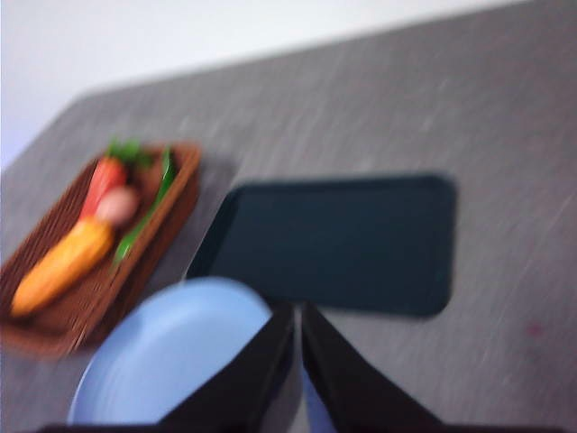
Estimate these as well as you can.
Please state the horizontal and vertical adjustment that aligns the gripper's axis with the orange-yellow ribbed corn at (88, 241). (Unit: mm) To center the orange-yellow ribbed corn at (88, 241) on the tool axis, the gripper moves 239 mm to the left and 127 mm down.
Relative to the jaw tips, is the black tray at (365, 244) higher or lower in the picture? In the picture, the black tray at (365, 244) appears higher than the jaw tips.
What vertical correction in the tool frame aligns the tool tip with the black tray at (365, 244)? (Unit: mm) The gripper's vertical error to the black tray at (365, 244), expressed in its own frame, is 94 mm down.
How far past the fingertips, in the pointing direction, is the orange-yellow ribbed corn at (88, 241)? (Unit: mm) 326 mm in the pointing direction.
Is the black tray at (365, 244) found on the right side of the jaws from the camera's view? Yes
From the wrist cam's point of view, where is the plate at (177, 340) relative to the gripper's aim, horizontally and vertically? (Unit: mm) Jog 116 mm to the left and 185 mm down.
